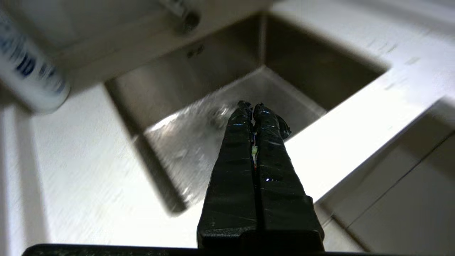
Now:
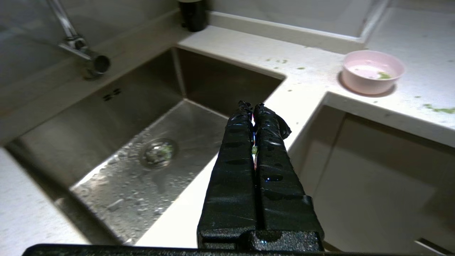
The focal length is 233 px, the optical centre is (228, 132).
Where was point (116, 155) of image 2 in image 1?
[187, 111]
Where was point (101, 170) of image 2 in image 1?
[171, 122]
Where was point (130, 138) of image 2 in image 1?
[203, 97]
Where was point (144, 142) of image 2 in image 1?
[214, 103]
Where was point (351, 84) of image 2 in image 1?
out of view
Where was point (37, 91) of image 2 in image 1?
[133, 37]
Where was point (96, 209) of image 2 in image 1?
[163, 155]
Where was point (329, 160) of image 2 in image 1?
[409, 174]
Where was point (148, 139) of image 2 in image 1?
[218, 102]
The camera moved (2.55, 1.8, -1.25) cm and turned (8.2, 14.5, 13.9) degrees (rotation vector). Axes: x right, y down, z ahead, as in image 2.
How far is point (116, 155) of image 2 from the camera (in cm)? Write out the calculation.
In image 1: (187, 111)
Lens distortion: small
Without the rotation = (187, 111) rotated by (-8.2, -14.5, -13.9) degrees = (122, 163)
Disparity in y = 163 - 155 = 8 px, too small to triangulate
Depth ~ 70.3 cm
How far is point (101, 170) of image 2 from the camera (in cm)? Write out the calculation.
In image 1: (171, 122)
Lens distortion: small
Without the rotation = (171, 122) rotated by (-8.2, -14.5, -13.9) degrees = (106, 179)
Disparity in y = 179 - 170 = 9 px, too small to triangulate
Depth ~ 66.9 cm
